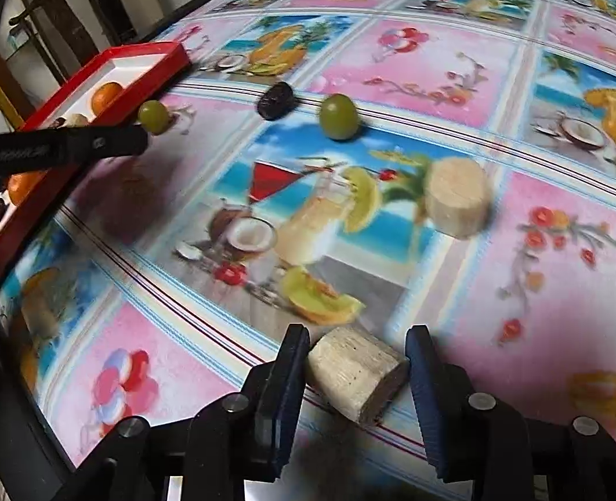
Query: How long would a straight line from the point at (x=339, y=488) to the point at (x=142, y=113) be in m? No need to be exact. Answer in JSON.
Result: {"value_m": 0.27}
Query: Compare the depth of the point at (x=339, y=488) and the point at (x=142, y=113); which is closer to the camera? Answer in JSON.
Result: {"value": "point at (x=339, y=488)"}
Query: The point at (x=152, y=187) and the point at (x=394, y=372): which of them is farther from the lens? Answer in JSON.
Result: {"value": "point at (x=152, y=187)"}
